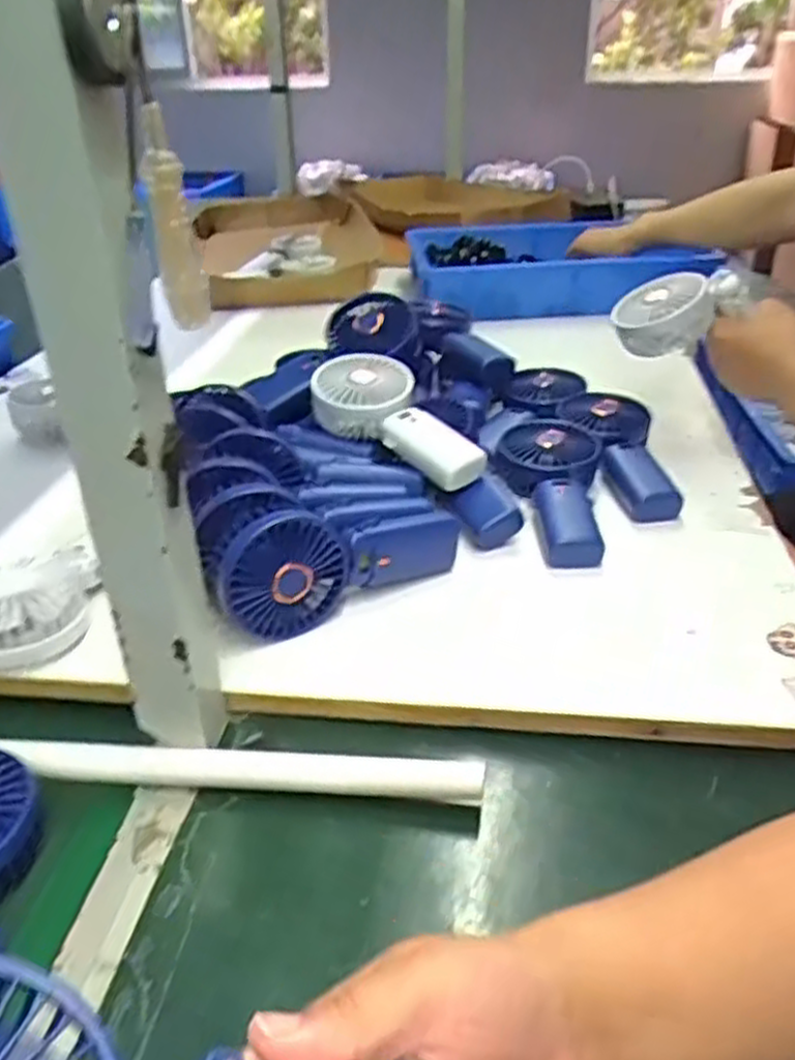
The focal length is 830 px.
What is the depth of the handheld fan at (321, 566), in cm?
57.6
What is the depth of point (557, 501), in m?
0.689
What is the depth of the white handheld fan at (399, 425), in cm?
71.8
